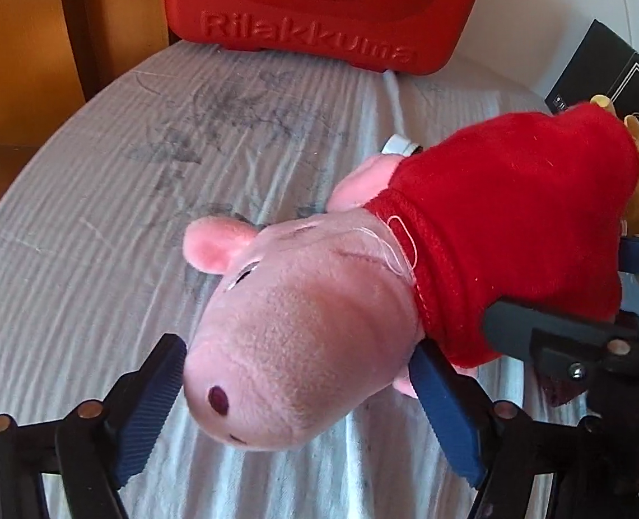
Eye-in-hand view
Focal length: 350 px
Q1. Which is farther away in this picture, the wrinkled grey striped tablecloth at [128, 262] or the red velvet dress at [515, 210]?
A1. wrinkled grey striped tablecloth

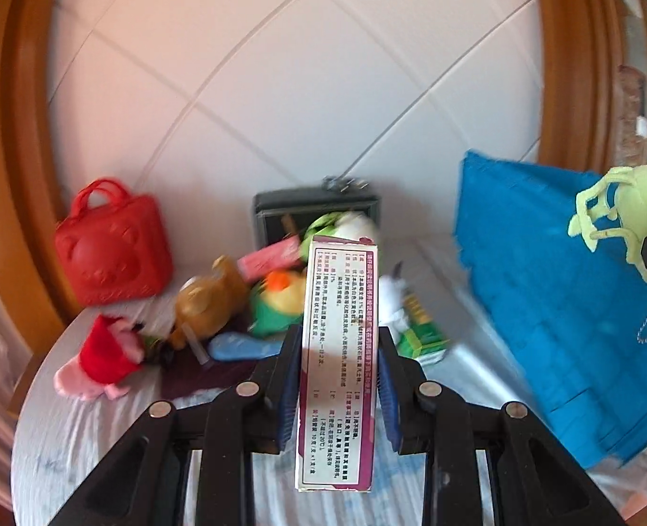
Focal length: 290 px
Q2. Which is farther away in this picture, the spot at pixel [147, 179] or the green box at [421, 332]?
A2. spot at pixel [147, 179]

